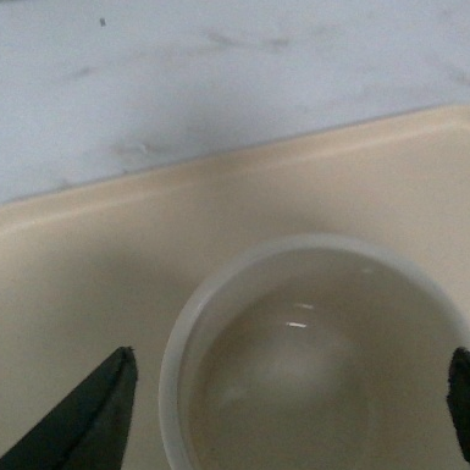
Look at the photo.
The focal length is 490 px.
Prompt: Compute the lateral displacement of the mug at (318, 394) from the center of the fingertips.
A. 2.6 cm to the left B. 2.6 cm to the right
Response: B

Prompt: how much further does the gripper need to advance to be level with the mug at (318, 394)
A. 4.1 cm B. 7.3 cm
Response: B

